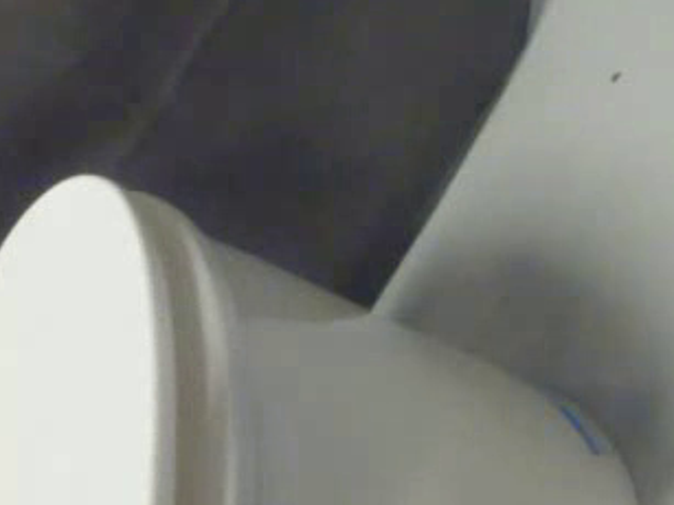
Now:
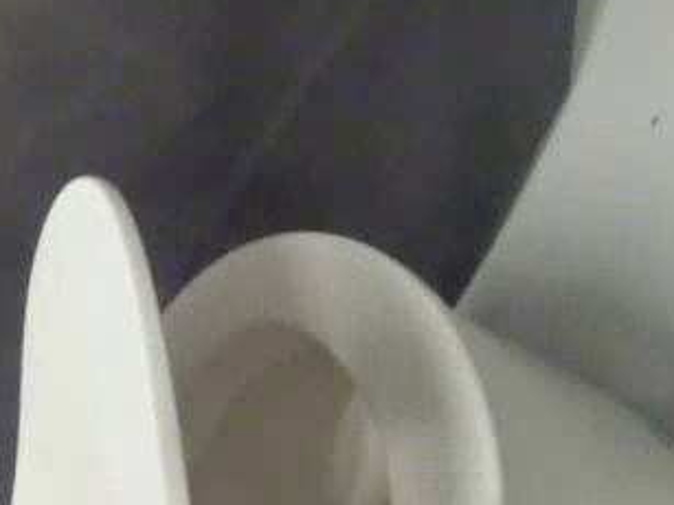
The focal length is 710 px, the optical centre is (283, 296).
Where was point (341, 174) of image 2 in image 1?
[251, 133]
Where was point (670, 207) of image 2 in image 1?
[618, 186]
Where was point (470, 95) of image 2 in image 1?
[398, 51]
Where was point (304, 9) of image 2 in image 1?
out of view
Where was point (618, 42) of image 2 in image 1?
out of view
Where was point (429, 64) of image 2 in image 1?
[348, 15]
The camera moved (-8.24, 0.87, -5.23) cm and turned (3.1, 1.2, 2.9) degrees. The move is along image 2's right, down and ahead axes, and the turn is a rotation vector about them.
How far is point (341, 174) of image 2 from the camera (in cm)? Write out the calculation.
In image 1: (251, 133)
Lens distortion: too large to triangulate
Depth ≈ 50.1 cm
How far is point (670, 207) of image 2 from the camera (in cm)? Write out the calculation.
In image 1: (618, 186)
Lens distortion: too large to triangulate
Depth ≈ 41.5 cm
